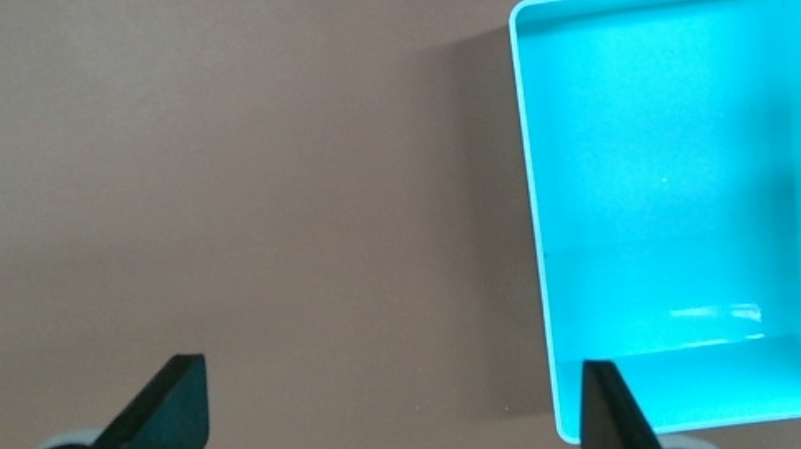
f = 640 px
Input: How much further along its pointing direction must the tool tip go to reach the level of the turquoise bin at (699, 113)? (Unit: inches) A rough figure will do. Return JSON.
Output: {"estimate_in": 15}
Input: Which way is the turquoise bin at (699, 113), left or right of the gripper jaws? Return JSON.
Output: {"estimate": "right"}
